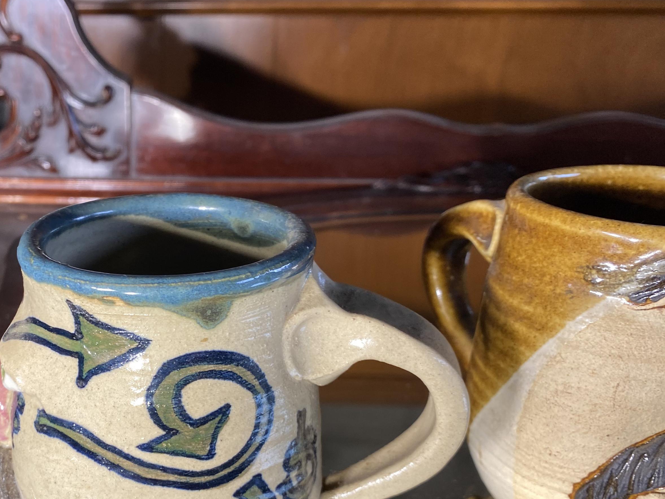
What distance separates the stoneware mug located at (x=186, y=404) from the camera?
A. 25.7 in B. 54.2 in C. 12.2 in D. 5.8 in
C
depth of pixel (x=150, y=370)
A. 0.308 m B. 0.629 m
A
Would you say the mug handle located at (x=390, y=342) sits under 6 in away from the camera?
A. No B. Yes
A
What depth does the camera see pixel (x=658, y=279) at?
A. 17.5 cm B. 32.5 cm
B
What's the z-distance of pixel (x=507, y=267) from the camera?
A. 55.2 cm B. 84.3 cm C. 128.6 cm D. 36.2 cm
D
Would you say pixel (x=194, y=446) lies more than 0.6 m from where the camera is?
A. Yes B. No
B
